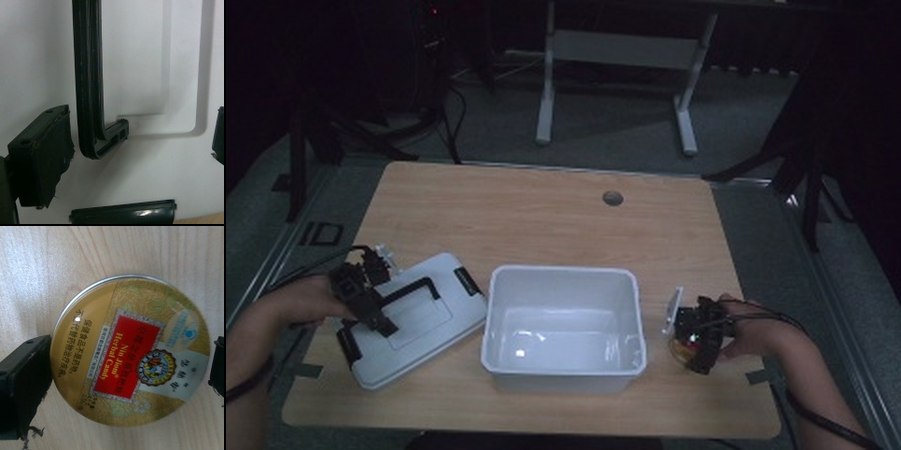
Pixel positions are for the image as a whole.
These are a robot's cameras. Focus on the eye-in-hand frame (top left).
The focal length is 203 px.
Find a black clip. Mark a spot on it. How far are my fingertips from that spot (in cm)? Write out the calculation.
Where the fingertips would meet: at (141, 125), depth ≈ 11.4 cm
Black clip: at (122, 214), depth ≈ 13.8 cm
Ahead = object depth - fingertip depth = 13.8 - 11.4 = 2.4 cm
Right of the fingertips ≈ -1.1 cm
Down from the fingertips ≈ 6.2 cm
Straight-line distance = √(ahead² + right² + down²) = √(2.4² + (-1.1)² + 6.2²) = 6.7 cm
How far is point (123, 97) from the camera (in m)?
0.13
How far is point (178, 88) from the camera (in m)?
0.14
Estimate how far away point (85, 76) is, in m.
0.08
